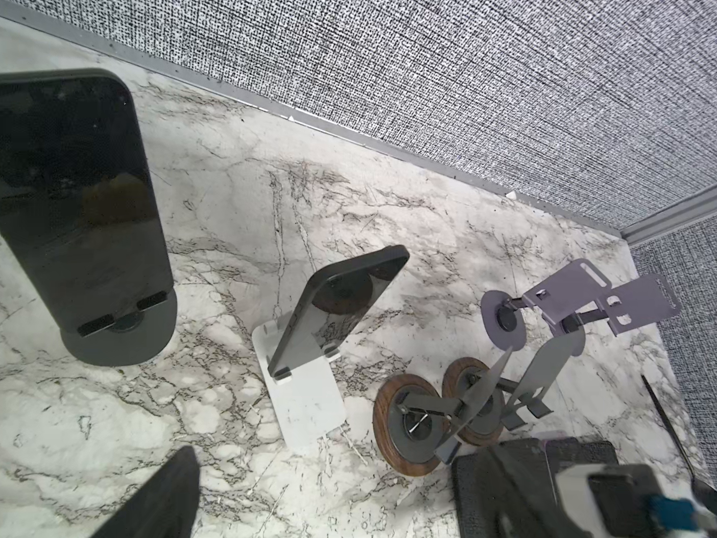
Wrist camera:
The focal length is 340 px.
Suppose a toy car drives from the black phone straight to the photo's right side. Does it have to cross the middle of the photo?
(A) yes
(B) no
A
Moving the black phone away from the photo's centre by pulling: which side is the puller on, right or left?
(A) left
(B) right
A
